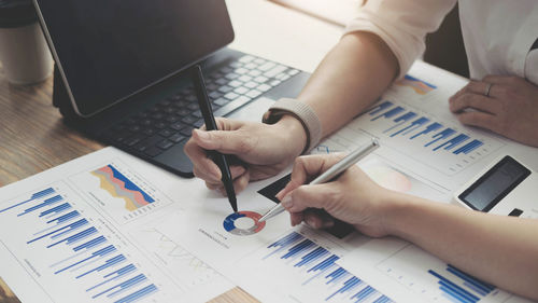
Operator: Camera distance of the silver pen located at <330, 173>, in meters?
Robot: ~0.745 m.
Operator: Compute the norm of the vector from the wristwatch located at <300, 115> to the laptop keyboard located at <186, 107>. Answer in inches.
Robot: ~5.5 in.
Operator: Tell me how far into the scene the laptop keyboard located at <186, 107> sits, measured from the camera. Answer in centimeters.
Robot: ~91.3 cm.
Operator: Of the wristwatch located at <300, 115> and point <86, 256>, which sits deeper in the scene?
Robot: The wristwatch located at <300, 115>.
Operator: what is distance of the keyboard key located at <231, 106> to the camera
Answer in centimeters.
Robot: ~92.4 cm.
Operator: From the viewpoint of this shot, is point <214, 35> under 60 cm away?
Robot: No.
